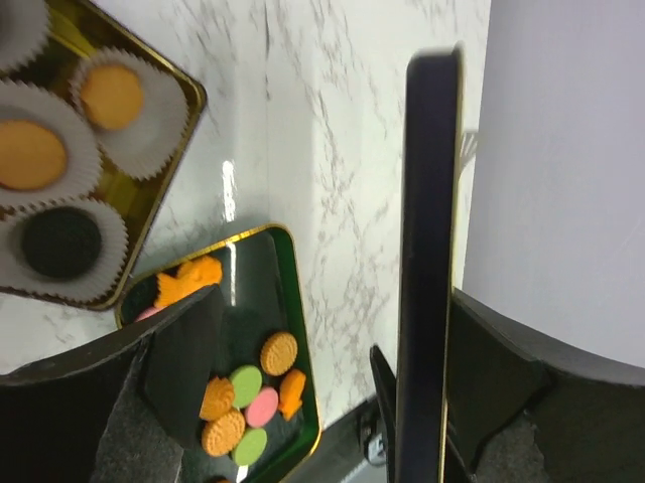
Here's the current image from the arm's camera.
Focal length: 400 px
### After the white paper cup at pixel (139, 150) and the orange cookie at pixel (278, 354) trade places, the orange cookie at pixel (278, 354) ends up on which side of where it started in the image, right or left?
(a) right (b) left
(b)

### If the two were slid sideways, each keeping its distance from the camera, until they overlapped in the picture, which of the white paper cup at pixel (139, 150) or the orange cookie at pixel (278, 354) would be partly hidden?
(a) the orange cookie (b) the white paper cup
(a)

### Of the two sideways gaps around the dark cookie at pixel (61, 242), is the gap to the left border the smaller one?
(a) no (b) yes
(b)

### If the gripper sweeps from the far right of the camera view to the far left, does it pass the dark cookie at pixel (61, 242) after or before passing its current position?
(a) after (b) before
(a)

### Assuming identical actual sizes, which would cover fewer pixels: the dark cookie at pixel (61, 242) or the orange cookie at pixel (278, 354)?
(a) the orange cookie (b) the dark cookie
(a)

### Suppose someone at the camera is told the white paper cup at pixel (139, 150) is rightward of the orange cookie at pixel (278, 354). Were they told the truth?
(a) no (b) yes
(a)

